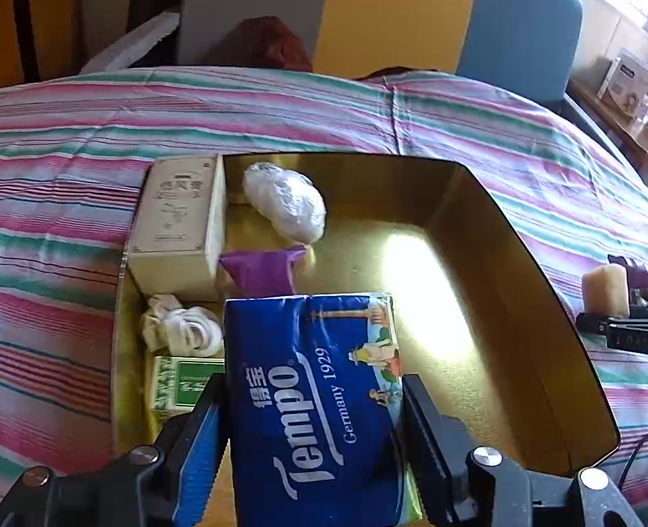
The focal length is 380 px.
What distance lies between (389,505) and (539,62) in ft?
3.914

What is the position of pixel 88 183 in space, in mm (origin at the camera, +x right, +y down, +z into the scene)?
(-230, -81, 319)

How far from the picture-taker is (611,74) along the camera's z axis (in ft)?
3.144

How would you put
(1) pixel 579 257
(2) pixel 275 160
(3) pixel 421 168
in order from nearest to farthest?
(2) pixel 275 160 < (3) pixel 421 168 < (1) pixel 579 257

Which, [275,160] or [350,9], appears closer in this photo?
[275,160]

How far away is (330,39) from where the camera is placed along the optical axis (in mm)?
877

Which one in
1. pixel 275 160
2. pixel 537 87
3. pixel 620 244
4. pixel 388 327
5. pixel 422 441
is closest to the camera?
pixel 422 441

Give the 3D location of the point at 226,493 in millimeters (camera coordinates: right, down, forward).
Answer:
(-44, 103, 146)

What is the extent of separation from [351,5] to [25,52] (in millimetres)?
961

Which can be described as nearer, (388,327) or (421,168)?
(388,327)

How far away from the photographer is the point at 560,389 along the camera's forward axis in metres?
0.227

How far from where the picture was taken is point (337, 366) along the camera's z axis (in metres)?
0.106

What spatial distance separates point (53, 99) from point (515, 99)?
72.9cm

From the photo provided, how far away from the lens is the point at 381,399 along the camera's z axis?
0.102m

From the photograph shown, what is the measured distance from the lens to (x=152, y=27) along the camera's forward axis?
0.723 m

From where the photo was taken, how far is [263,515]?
83 millimetres

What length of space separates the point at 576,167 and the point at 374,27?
2.085 ft

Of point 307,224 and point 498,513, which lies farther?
point 307,224

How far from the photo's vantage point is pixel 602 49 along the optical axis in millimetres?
1045

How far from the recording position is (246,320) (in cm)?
11.1

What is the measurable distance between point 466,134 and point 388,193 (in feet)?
0.799

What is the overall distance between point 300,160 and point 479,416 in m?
0.237

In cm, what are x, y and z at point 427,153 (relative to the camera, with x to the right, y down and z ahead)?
(12.4, -13.3, 43.7)
